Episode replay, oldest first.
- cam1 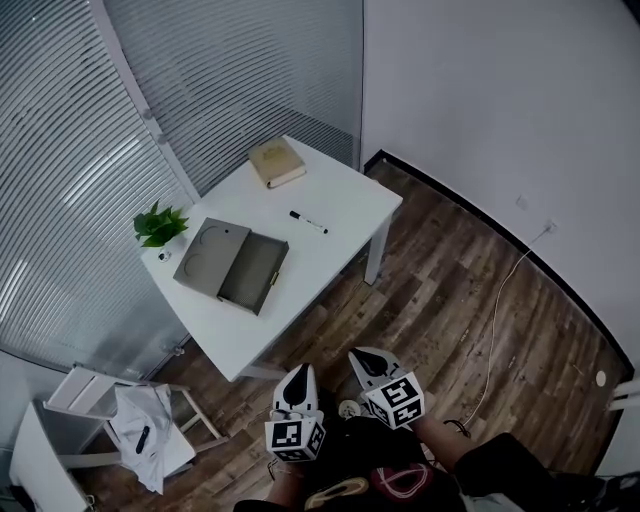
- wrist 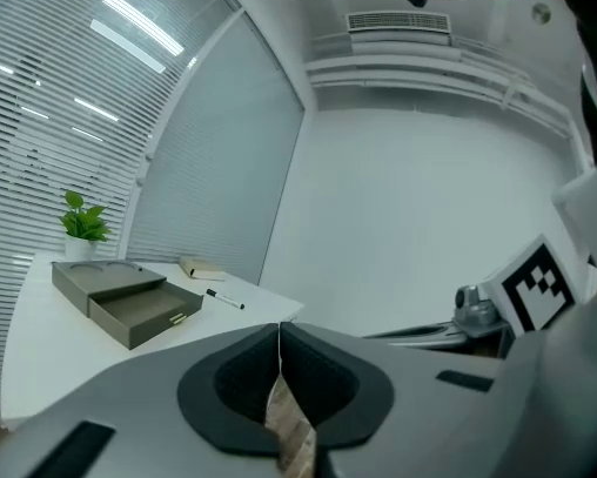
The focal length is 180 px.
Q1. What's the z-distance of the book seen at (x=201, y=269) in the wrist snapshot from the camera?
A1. 25.8 in

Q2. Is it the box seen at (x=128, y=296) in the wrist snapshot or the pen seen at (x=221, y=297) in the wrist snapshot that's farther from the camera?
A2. the pen

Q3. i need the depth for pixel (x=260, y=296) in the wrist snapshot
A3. 26.4 in

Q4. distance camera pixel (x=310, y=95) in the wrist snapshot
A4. 64.6 in

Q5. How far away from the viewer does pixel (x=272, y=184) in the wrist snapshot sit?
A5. 55.4 in

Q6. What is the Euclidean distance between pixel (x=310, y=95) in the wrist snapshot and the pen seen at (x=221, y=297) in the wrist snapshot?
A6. 83.5 in

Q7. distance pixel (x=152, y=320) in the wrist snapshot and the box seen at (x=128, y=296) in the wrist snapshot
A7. 6.4 in

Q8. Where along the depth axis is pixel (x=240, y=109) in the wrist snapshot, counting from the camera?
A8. 35.9 in

